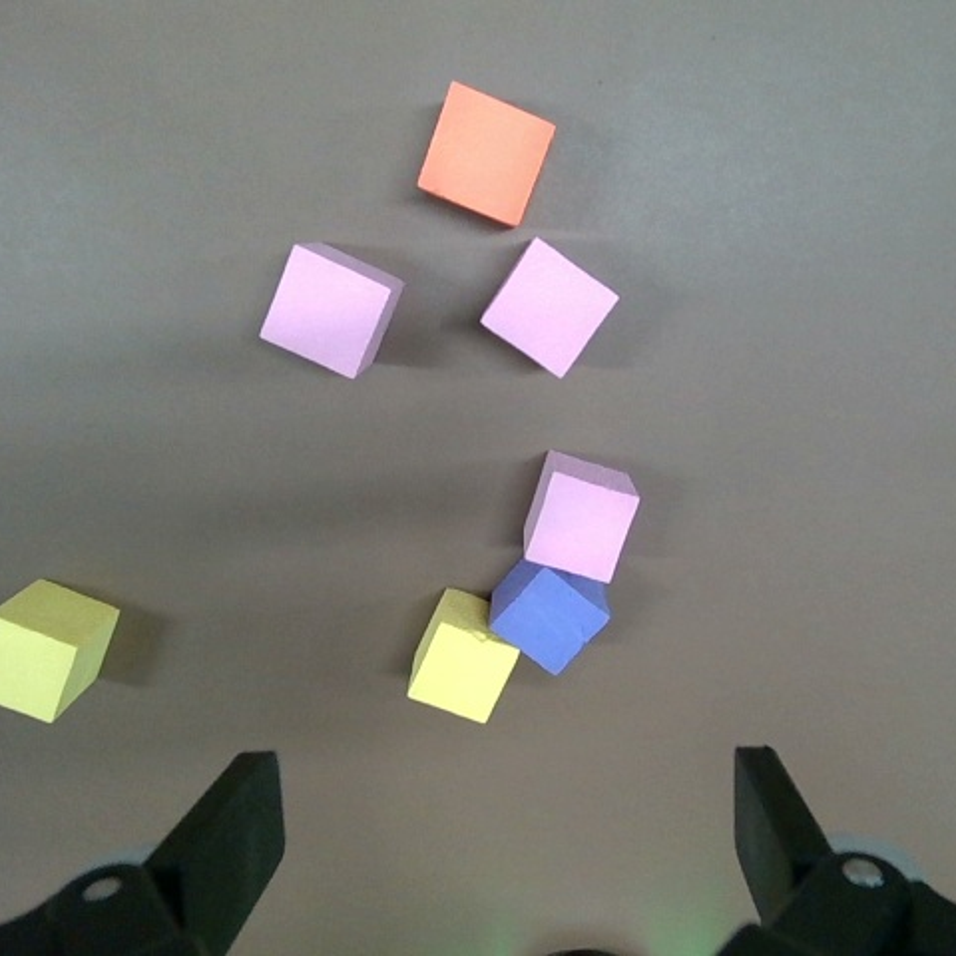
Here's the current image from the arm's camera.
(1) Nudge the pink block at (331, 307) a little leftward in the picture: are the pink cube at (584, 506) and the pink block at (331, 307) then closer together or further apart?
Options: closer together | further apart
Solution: further apart
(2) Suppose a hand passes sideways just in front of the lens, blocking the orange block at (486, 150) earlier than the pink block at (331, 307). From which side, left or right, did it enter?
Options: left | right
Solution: right
